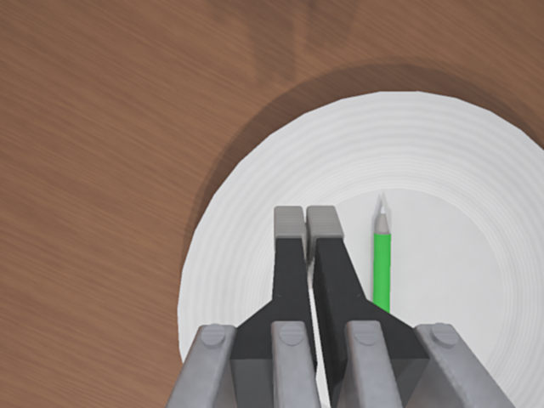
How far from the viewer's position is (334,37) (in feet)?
0.540

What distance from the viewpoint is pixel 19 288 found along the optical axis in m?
0.158

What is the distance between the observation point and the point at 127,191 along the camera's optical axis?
0.525 feet

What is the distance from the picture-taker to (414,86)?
0.556 feet

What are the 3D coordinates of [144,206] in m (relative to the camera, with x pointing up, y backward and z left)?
(-0.002, -0.161, 0.072)

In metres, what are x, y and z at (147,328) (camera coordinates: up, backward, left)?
(-0.072, -0.165, 0.072)

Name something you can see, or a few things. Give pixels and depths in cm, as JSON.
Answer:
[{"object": "pen", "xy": [382, 263], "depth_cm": 16.0}, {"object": "plate", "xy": [436, 217], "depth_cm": 17.1}]

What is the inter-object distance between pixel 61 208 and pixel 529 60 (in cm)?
28.8

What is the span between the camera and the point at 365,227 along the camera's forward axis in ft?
0.549

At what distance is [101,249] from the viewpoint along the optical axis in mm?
161

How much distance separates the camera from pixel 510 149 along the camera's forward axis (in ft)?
0.533

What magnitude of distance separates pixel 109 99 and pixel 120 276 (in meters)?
0.099

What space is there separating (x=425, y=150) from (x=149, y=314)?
183 millimetres

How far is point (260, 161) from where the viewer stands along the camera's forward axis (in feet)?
0.496

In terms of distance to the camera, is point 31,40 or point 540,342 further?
point 540,342

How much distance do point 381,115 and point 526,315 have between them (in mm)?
152

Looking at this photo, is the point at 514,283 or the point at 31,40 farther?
the point at 514,283
